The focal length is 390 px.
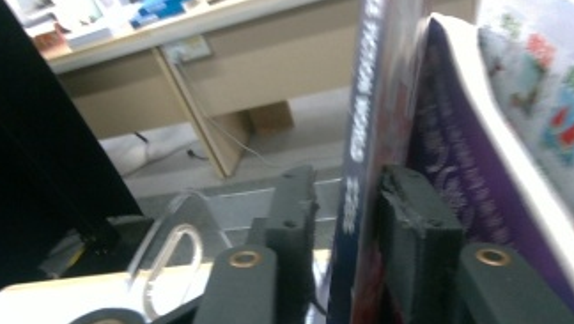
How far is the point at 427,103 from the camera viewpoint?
0.167m

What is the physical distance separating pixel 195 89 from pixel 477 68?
5.117 feet

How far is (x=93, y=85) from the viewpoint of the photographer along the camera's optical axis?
5.522ft

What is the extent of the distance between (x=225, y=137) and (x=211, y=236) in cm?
152.8

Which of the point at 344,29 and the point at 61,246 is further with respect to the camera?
the point at 61,246

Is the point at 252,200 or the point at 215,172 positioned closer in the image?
the point at 252,200

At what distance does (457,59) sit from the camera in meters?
0.156

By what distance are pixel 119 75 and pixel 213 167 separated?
21.89 inches

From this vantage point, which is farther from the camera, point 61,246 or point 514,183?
point 61,246

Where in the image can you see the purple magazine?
(372, 135)

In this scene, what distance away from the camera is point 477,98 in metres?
0.136

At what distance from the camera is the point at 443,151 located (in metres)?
0.144

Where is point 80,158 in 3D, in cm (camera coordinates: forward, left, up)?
(145.7, 75.1, 1.2)

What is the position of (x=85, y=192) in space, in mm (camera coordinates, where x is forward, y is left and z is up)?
(1544, 778, -118)

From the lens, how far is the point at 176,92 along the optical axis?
162.3cm

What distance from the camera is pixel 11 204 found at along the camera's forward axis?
1.461m

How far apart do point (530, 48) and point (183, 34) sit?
146.1cm

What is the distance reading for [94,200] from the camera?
1.571 metres
